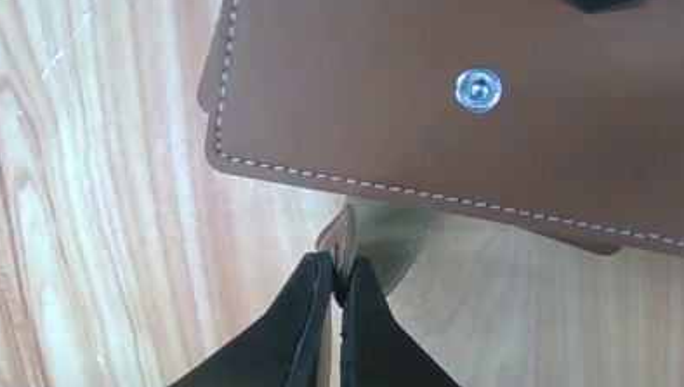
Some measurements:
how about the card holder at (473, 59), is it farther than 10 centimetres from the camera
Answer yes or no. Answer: yes
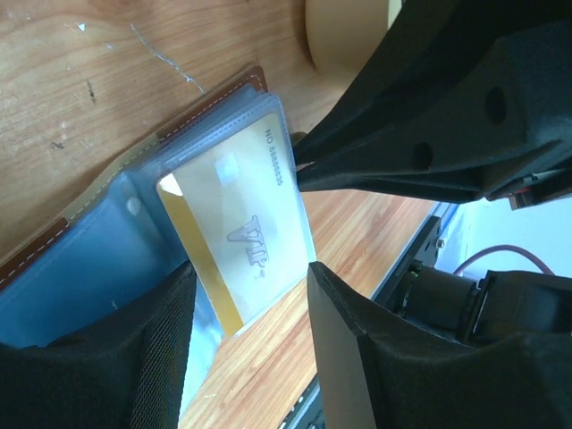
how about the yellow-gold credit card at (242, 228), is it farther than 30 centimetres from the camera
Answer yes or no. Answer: no
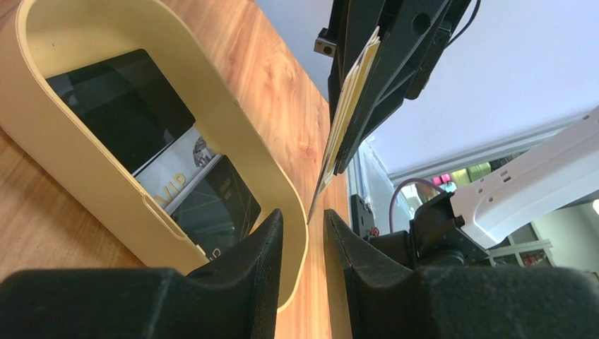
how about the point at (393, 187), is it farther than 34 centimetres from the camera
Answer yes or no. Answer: yes
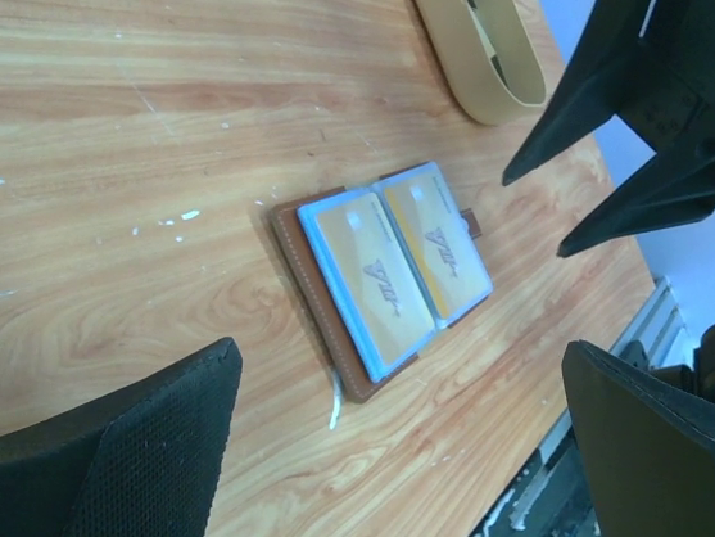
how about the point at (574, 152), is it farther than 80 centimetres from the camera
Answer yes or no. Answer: no
